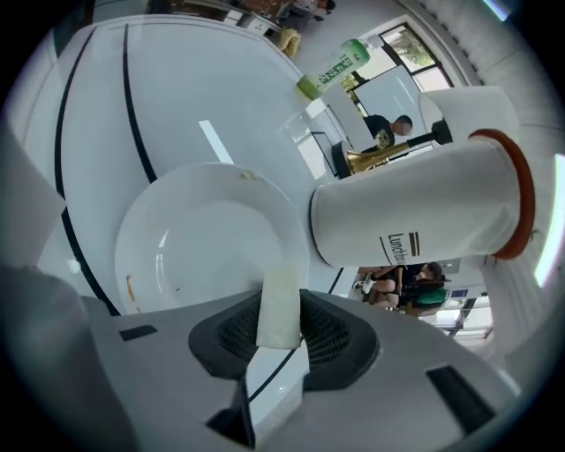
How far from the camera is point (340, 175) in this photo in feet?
0.858

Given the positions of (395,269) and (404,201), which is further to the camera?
(395,269)

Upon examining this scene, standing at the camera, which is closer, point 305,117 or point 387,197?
point 387,197

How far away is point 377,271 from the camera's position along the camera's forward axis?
4.847 feet

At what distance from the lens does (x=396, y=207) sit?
9.5 cm

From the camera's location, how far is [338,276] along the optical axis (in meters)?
0.194

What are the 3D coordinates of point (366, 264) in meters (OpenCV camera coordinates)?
(0.102, 0.049, 0.145)

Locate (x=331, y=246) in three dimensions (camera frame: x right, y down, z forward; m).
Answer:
(0.057, 0.026, 0.152)

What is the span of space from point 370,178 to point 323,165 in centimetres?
11.7

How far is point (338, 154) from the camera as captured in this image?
0.250m

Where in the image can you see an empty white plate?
(203, 238)

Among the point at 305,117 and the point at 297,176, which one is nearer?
the point at 297,176

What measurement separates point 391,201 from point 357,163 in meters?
0.203

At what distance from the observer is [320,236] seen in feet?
0.521

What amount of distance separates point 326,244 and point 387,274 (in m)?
1.963

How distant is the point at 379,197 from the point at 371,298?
9.242ft

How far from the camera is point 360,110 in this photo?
177.9cm

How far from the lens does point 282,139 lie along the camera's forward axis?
15.8cm
